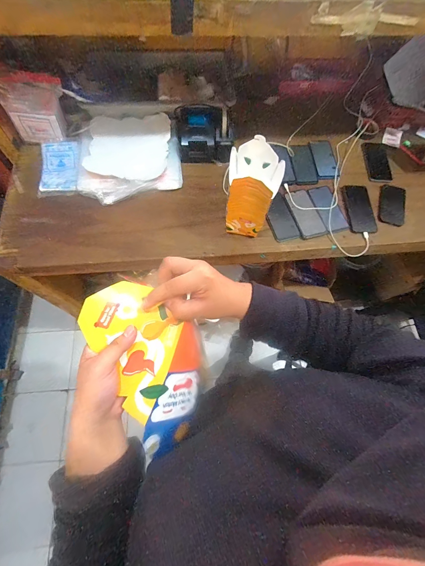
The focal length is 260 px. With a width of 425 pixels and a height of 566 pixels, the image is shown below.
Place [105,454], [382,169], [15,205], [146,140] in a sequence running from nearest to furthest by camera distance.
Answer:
[105,454] → [15,205] → [146,140] → [382,169]

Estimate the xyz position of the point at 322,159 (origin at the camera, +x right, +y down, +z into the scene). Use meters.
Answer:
(0.353, -0.399, 0.849)

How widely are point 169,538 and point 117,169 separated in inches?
31.86

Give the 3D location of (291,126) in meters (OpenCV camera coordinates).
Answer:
(0.265, -0.528, 0.884)

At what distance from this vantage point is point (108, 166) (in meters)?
0.762

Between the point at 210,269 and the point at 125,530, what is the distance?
0.290 meters

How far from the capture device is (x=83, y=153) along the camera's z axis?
2.544ft

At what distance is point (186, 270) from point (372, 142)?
0.970 m

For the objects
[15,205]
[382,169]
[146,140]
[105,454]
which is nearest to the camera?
[105,454]

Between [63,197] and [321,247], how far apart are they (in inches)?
29.66

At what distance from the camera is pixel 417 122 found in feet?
2.841

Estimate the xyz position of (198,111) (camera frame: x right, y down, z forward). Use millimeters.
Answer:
(-49, -568, 863)

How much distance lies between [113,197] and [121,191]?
0.097ft

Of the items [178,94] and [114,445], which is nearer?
[114,445]

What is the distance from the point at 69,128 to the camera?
0.795 meters

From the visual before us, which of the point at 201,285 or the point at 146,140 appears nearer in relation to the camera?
the point at 201,285

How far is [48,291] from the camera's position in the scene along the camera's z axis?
857 mm

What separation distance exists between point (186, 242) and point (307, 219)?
0.361 metres

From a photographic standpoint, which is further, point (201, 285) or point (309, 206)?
point (309, 206)

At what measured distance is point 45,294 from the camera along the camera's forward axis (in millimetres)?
868

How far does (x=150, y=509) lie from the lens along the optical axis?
0.299m

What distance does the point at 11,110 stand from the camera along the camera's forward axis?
0.690 meters

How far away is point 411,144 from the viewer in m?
0.911
